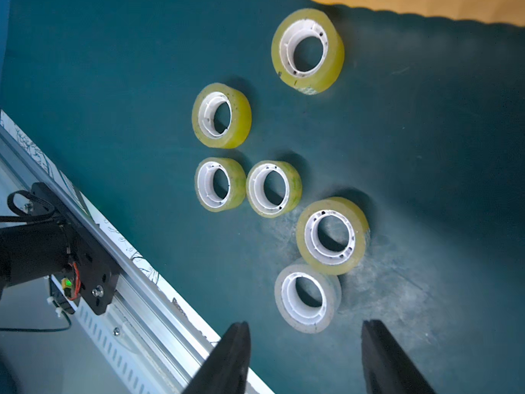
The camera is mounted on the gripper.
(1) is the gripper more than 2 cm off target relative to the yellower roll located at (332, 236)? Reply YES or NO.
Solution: YES
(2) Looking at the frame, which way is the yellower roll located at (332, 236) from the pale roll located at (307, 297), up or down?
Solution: up
